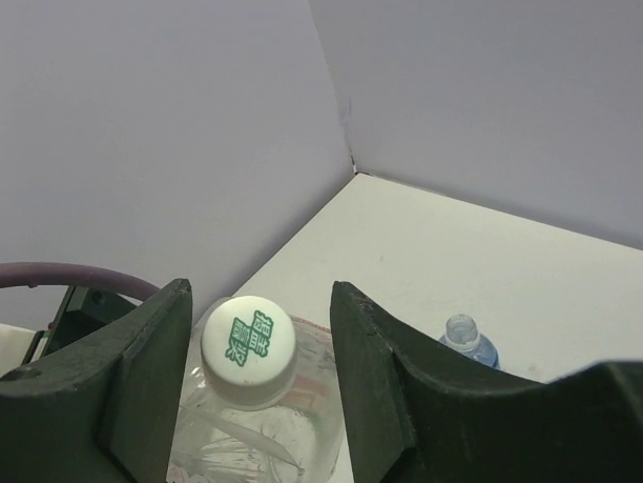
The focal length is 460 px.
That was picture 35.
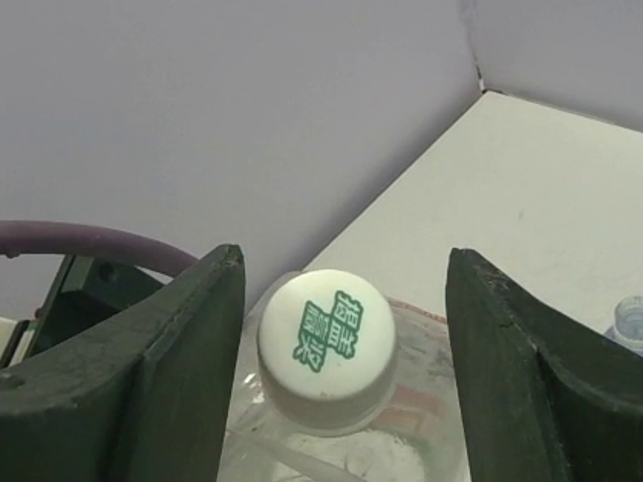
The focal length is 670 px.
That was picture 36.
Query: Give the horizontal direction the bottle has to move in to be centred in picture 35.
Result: left
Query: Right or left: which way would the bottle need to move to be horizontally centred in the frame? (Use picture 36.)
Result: left
